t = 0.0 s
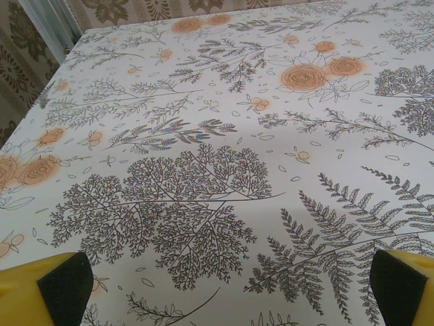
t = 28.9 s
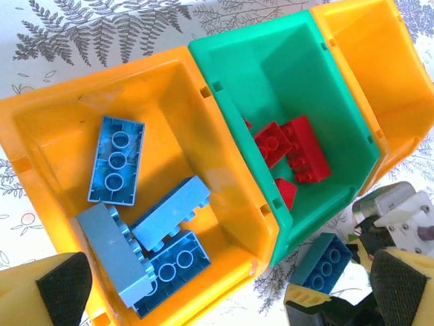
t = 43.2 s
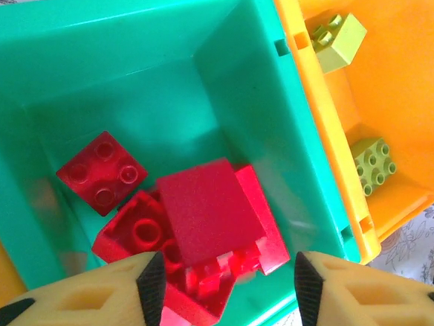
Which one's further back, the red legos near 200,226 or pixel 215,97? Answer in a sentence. Pixel 215,97 lies farther out.
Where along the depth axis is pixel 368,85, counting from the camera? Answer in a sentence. The depth is 21.8cm.
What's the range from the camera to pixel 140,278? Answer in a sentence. Pixel 140,278 sits about 7.3cm away.
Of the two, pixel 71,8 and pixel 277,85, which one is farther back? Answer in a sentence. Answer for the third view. The farther one is pixel 277,85.
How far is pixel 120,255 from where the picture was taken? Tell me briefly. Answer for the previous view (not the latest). Depth: 18.1cm.
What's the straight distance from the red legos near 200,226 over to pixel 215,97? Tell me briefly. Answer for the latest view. approx 9.2cm
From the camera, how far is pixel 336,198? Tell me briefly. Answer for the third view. 13.0cm.
